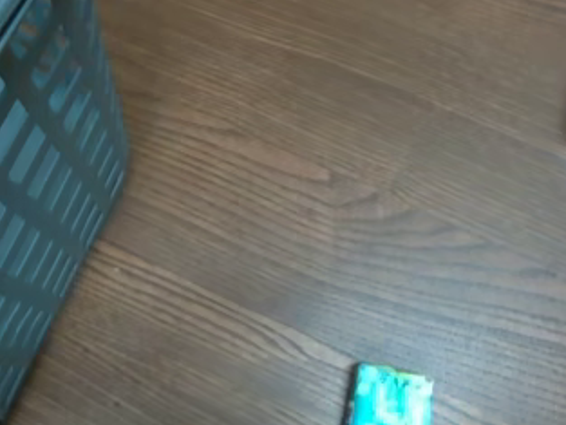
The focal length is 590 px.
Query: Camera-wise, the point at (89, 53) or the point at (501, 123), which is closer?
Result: point at (89, 53)
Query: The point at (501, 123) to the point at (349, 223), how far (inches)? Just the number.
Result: 5.9
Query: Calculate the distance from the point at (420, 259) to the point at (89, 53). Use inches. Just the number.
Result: 10.7
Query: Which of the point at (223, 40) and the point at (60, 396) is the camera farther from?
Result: point at (223, 40)
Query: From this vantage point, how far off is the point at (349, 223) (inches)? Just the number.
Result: 17.5
